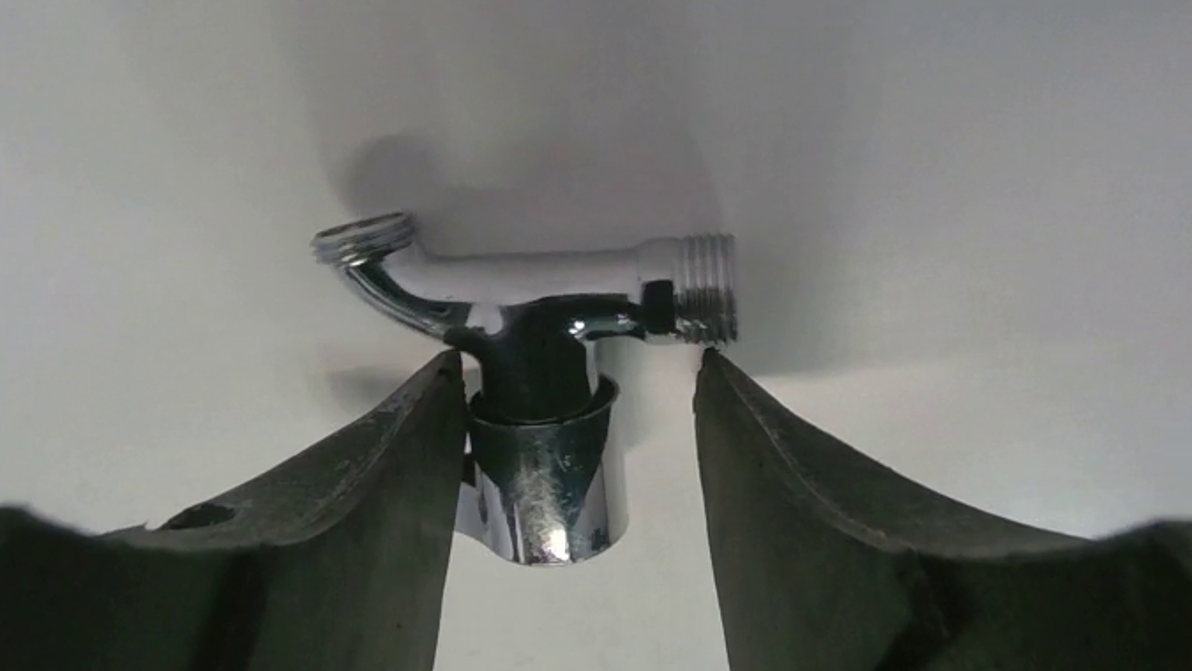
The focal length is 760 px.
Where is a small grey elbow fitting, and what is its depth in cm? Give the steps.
Pixel: (520, 308)
Edges: (506, 557), (527, 254)
Size in pixels = √((527 − 506)² + (557 − 254)²) = 304 px
Physical size ≈ 5.9 cm
Depth = focal length × physical size ÷ size in pixels = 760 × 5.9 ÷ 304 = 14.8 cm
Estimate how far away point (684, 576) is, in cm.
17.6
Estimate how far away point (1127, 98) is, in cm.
11.7
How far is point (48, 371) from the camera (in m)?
0.186
